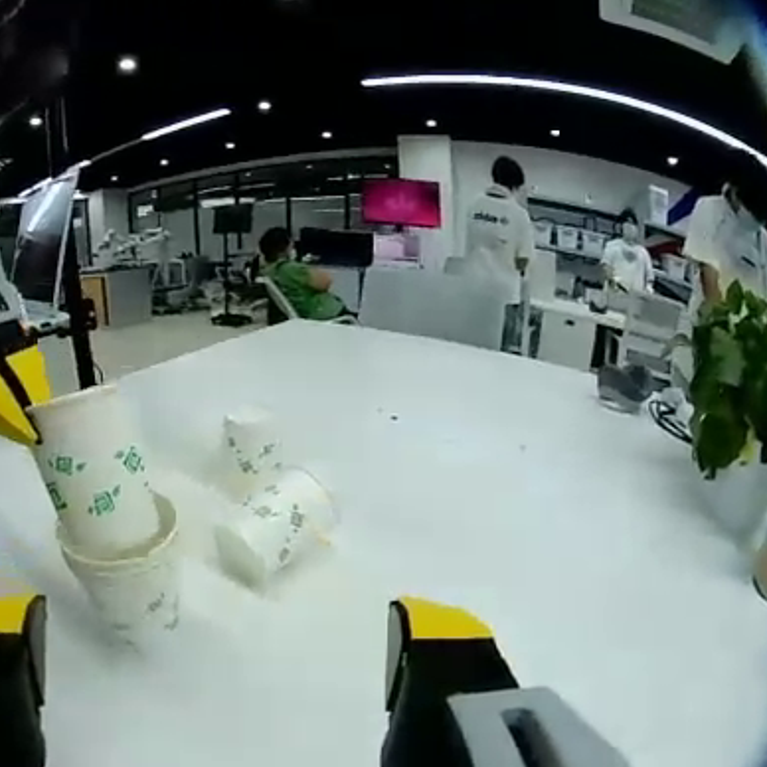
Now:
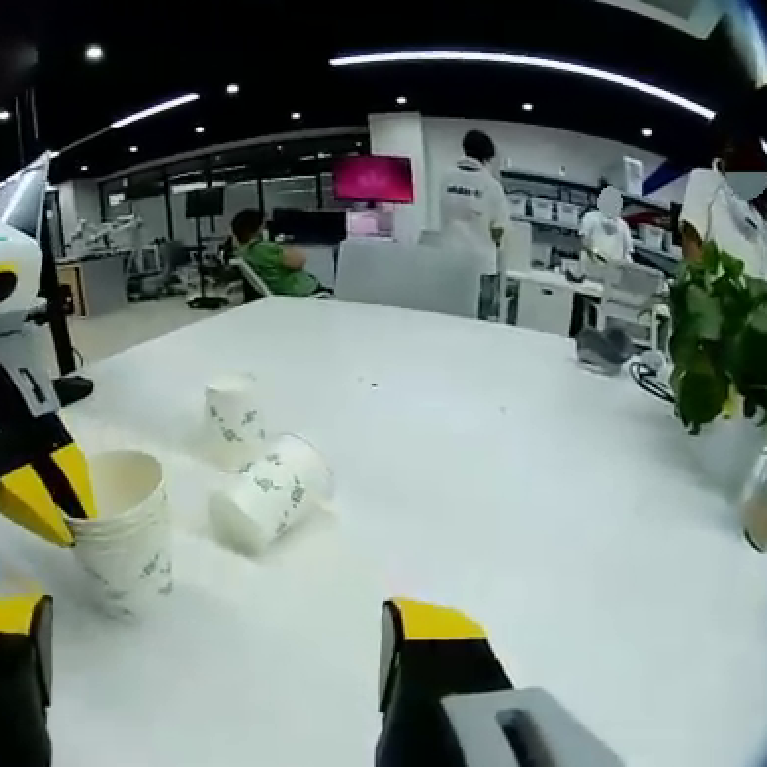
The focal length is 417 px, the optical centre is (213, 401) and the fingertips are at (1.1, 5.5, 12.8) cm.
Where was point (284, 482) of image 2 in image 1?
[282, 508]
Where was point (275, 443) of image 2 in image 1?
[284, 476]
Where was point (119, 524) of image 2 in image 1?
[126, 563]
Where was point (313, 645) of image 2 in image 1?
[309, 677]
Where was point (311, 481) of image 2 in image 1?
[313, 513]
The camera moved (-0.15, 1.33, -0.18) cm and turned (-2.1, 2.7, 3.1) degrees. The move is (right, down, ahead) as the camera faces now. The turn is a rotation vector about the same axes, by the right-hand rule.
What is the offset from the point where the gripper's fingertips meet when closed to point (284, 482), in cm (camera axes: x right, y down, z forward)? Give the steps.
Match in image 1: (282, 508)
Lens distortion: too large to triangulate
Estimated depth ≈ 31.0 cm
Right of the camera ≈ 5.5 cm
Down from the camera ≈ 6.2 cm
From the fingertips = (right, down, depth) - fingertips = (5.5, 6.2, 31.0) - (1.1, 5.5, 12.8) = (4.4, 0.7, 18.2) cm
If I closed now, would that point be between the fingertips? no
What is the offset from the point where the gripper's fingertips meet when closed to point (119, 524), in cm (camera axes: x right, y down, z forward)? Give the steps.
Match in image 1: (126, 563)
Lens distortion: too large to triangulate
Estimated depth ≈ 20.5 cm
Right of the camera ≈ -4.8 cm
Down from the camera ≈ 6.4 cm
From the fingertips = (right, down, depth) - fingertips = (-4.8, 6.4, 20.5) - (1.1, 5.5, 12.8) = (-5.9, 0.9, 7.7) cm
If I closed now, would that point be between the fingertips? no
